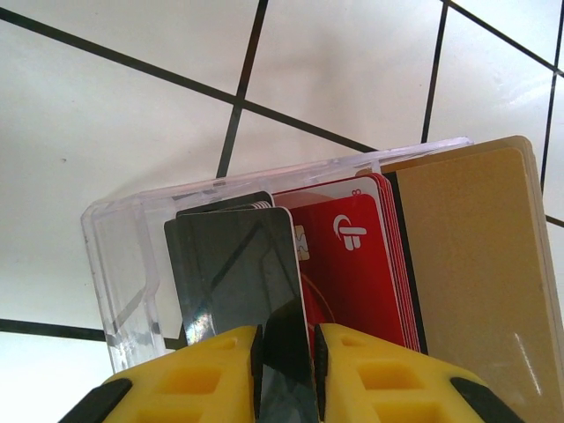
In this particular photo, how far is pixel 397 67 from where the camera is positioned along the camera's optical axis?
17.9 centimetres

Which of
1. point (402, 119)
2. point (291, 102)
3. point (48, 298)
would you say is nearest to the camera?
point (48, 298)

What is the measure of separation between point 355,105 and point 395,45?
0.141ft

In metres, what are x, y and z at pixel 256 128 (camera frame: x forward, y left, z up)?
(0.148, 0.011, 0.037)

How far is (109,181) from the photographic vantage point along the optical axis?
0.13m

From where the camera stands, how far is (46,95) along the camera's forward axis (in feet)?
0.39

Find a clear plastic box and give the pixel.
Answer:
(123, 256)

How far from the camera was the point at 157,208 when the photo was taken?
132mm

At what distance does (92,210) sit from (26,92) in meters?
0.04

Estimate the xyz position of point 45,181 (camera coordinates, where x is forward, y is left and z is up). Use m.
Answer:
(0.118, 0.081, 0.011)

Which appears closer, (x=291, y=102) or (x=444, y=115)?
(x=291, y=102)

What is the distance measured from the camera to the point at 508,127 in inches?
8.29

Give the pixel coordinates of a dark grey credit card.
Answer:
(238, 273)

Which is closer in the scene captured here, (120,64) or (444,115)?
(120,64)

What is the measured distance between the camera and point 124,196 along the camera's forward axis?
12.8 cm

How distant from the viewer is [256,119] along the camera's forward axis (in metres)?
0.15

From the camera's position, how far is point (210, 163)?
140 mm

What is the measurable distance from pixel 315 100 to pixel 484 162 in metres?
0.08

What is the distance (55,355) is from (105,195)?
5.7 centimetres
